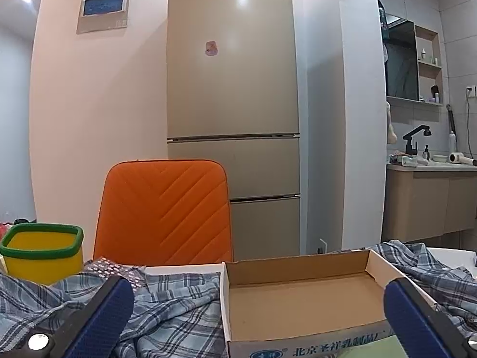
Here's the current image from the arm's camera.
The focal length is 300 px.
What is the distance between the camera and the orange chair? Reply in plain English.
Looking through the camera, the orange chair is about 70.3 centimeters away.
